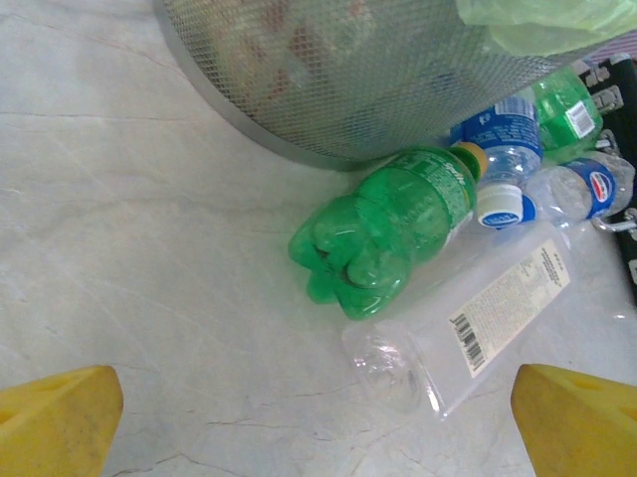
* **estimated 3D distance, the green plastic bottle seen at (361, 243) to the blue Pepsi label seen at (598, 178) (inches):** 10.4
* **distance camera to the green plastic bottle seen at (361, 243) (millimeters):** 185
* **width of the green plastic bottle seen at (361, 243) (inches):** 2.1
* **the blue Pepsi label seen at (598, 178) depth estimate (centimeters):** 32.6
